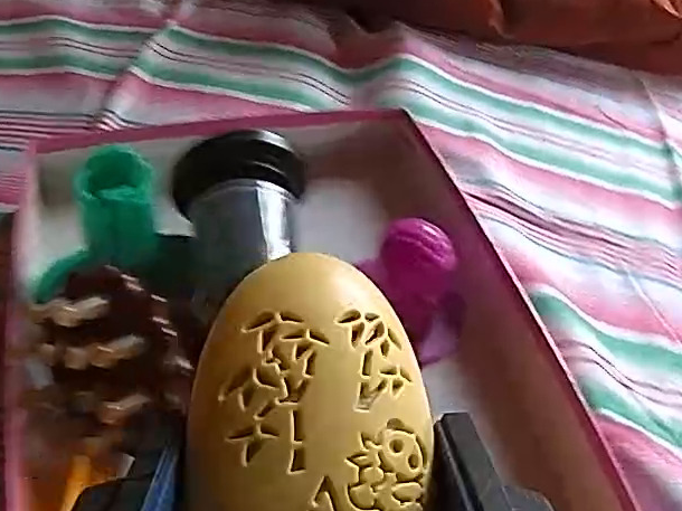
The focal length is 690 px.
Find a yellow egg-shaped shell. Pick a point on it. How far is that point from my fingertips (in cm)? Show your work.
Where the fingertips would meet: pixel (308, 427), depth ≈ 13.1 cm
Yellow egg-shaped shell: pixel (312, 422), depth ≈ 10.1 cm
Forward = object depth - fingertip depth = 10.1 - 13.1 = -3.0 cm
Right of the fingertips ≈ 0.1 cm
Down from the fingertips ≈ -0.9 cm
Distance = √(forward² + right² + down²) = √((-3.0)² + 0.1² + (-0.9)²) = 3.1 cm
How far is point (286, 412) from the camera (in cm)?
10.1
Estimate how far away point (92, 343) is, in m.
0.20
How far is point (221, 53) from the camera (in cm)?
42.6
